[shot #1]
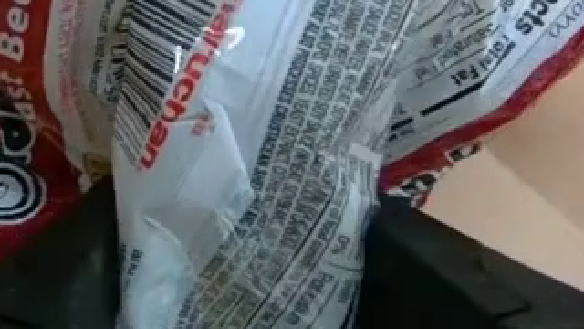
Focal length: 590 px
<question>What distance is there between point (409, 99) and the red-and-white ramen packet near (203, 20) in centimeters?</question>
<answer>3</answer>
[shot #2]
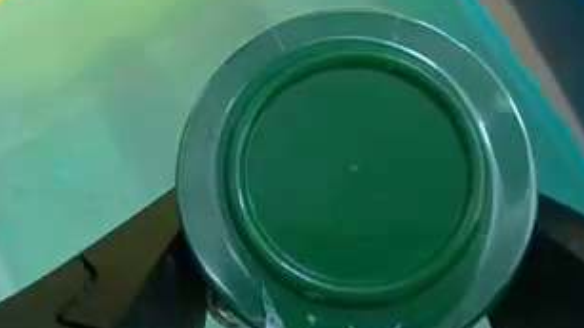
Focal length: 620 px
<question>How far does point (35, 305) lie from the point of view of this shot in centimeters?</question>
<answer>7</answer>
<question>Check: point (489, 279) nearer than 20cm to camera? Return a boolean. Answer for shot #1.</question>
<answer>true</answer>
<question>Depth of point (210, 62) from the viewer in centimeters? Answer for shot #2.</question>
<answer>23</answer>
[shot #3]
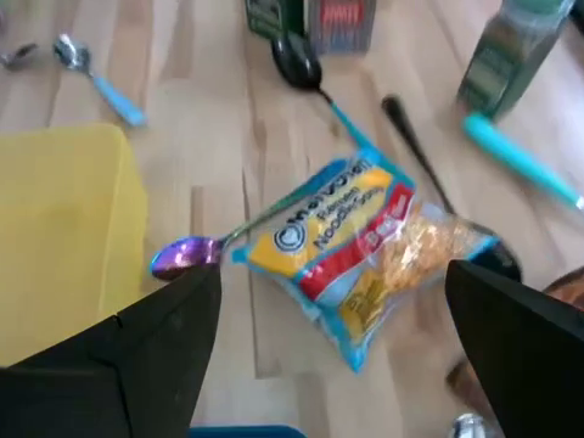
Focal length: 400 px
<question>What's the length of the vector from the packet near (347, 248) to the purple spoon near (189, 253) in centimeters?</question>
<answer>11</answer>
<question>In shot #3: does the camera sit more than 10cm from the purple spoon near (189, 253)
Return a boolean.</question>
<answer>true</answer>
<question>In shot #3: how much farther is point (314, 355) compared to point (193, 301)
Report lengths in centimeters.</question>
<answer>18</answer>
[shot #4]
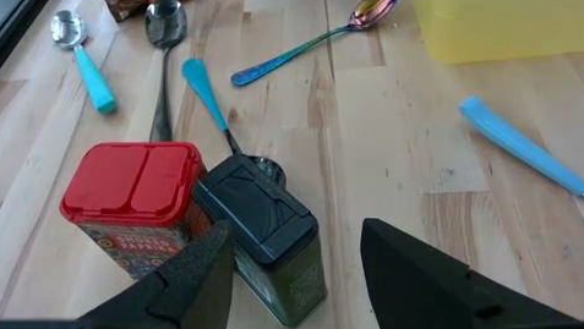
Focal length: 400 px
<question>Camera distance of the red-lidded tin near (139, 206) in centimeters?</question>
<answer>18</answer>
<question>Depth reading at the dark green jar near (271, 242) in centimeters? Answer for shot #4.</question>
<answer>16</answer>
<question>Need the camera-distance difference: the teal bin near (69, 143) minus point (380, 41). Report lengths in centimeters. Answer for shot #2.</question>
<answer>16</answer>
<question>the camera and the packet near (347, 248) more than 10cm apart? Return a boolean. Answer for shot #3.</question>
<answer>true</answer>
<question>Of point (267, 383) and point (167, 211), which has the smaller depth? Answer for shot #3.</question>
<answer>point (267, 383)</answer>
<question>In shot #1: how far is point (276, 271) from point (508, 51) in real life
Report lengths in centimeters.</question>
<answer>4</answer>
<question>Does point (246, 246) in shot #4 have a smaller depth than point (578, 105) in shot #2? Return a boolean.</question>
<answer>true</answer>
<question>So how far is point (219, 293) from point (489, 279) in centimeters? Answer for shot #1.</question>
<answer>3</answer>
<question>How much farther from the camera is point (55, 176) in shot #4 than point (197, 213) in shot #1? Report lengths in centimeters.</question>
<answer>22</answer>
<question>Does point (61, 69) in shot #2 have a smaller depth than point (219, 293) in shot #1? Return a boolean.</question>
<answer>false</answer>
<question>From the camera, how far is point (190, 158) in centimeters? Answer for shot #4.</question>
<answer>19</answer>
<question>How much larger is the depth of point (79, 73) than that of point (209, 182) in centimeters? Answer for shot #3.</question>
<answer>7</answer>
